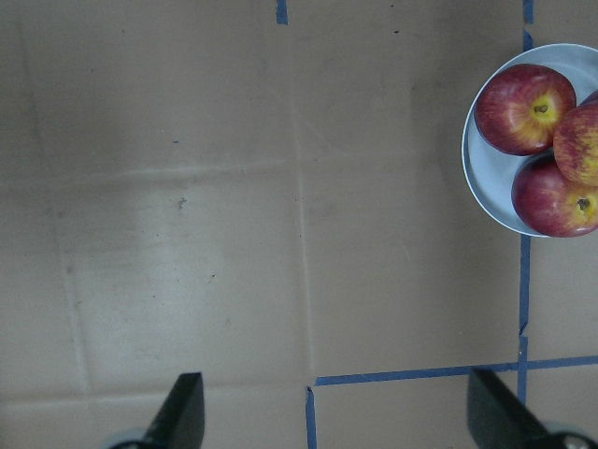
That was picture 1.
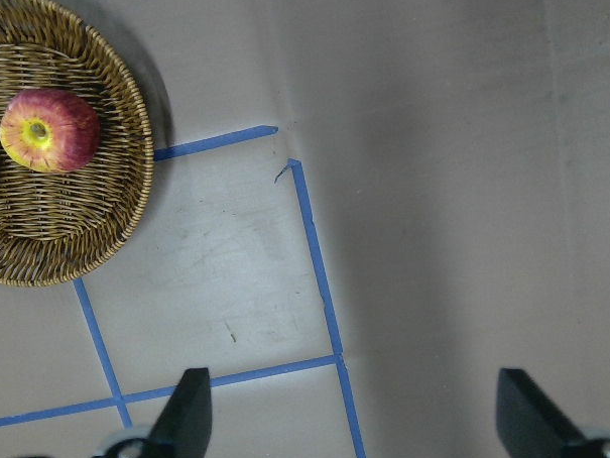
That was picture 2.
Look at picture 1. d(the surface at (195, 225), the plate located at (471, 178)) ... 28 centimeters
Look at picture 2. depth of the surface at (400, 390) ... 48 centimeters
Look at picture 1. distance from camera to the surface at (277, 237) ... 44 centimeters
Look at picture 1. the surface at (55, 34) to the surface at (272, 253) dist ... 30 centimeters
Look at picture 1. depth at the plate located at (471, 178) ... 43 centimeters
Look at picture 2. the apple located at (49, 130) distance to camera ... 36 centimeters
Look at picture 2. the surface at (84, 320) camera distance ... 46 centimeters
